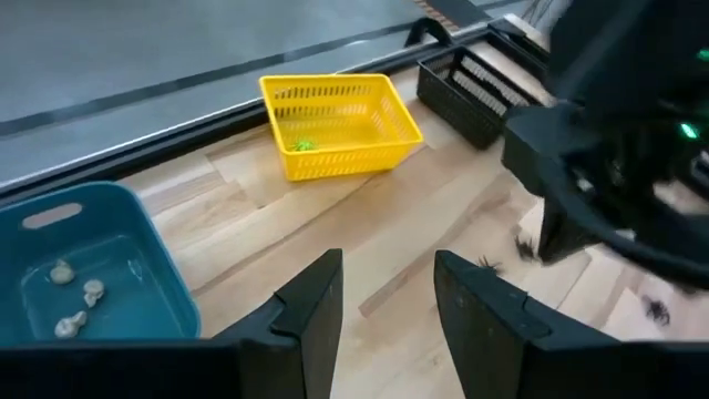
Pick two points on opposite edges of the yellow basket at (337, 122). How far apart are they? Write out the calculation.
Actual size: about 11.7 cm
Edge pixels: (337, 74), (349, 174)
Size in pixels = sqrt((349 - 337)^2 + (174 - 74)^2) = 101 px
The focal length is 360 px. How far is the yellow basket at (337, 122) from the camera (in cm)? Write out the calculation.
Distance from the camera = focal length * actual size / size in pixels = 360 * 11.7 / 101 = 41.7 cm
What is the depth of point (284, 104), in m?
0.41
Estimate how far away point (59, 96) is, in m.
1.41
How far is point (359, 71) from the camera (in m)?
0.49
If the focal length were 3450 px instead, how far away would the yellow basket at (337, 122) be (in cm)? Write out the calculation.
Distance from the camera = focal length * actual size / size in pixels = 3450 * 11.7 / 101 = 399.7 cm
